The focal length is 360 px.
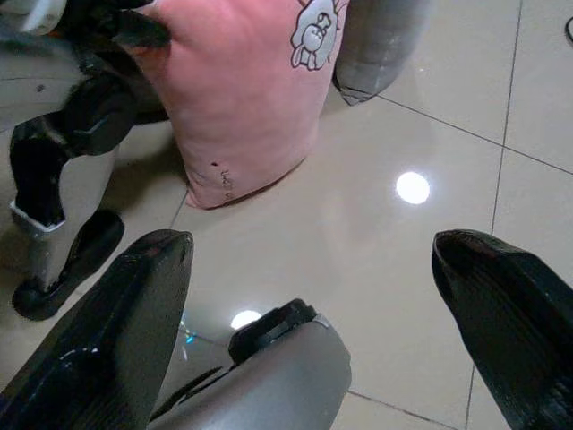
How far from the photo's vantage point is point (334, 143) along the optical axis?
70.3cm

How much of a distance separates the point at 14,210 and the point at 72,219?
0.056 metres

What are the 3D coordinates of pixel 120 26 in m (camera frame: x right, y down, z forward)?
(-0.125, -0.142, 0.278)

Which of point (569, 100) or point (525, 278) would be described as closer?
point (525, 278)

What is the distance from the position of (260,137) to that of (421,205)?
0.369m

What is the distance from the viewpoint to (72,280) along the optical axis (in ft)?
1.825

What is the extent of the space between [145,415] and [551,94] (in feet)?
3.414

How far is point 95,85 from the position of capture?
1.086 feet

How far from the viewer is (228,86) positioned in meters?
0.385

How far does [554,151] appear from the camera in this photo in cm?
78.6

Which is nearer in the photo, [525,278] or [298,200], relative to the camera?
[525,278]

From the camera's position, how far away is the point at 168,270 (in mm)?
83

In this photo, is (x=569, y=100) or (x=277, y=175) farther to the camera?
(x=569, y=100)

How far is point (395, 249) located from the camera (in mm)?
655

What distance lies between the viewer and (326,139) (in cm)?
70.3

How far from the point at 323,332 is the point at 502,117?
2.434 feet

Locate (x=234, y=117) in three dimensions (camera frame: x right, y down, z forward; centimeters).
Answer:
(-5.9, -11.1, 42.8)

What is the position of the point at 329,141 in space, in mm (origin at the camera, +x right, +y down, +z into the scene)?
(89, -137, 704)

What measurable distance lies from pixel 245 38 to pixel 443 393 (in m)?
0.595

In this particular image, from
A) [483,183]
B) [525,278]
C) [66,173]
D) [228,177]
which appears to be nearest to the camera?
[525,278]

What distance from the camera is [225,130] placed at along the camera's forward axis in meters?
0.442

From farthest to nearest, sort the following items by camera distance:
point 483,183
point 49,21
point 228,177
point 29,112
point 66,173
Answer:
1. point 483,183
2. point 228,177
3. point 66,173
4. point 29,112
5. point 49,21

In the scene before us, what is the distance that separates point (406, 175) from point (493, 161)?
0.675 ft
